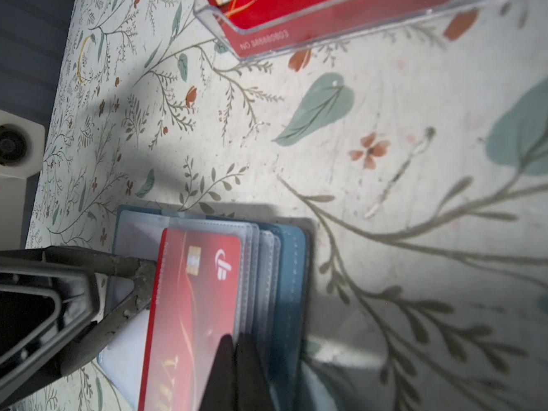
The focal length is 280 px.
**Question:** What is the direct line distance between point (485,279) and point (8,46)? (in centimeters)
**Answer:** ~68.7 centimeters

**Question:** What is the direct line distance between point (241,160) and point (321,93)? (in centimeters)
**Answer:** ~4.4 centimeters

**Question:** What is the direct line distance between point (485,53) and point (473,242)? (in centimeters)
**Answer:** ~4.5 centimeters

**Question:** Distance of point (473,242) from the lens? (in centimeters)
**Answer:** ~7.4 centimeters

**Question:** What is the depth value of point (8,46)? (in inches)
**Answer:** ~16.7 inches

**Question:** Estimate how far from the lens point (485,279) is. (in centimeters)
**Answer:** ~7.2 centimeters

